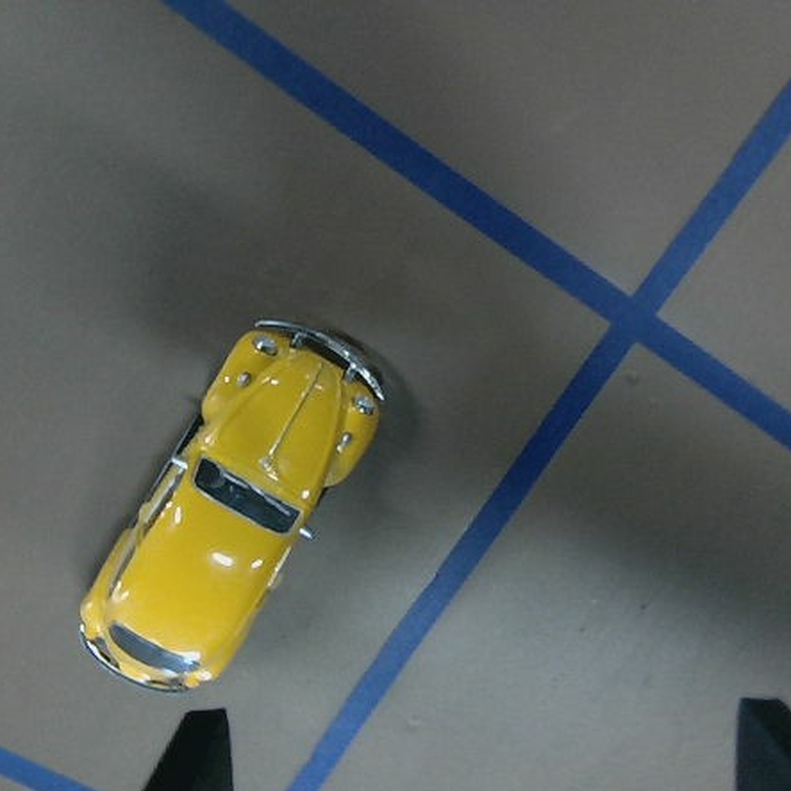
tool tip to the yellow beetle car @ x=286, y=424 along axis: 7.9 cm
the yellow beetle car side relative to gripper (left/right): Left
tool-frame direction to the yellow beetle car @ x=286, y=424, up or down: Up
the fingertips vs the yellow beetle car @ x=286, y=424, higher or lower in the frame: Lower
